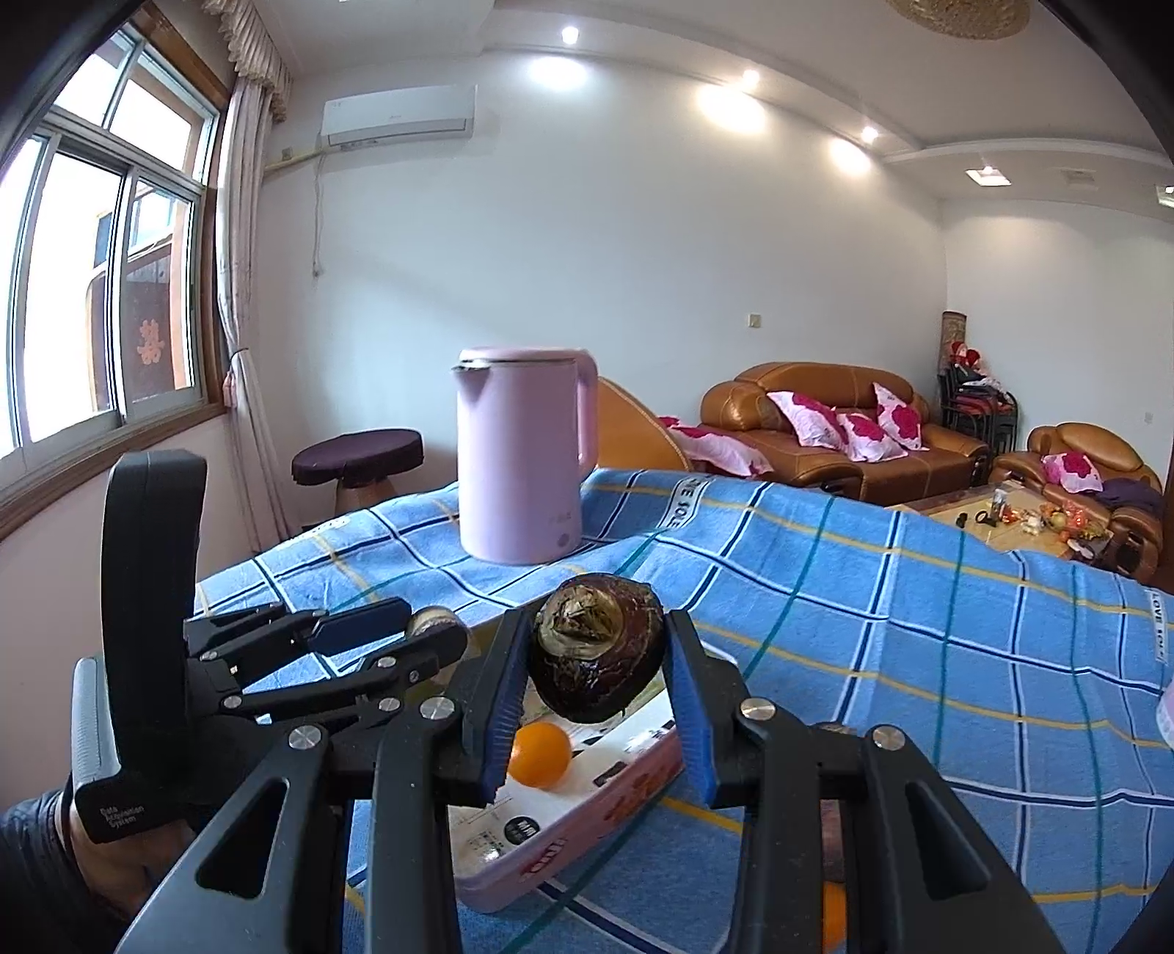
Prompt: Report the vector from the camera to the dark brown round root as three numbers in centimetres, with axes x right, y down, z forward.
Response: (0.1, 3.2, 10.3)

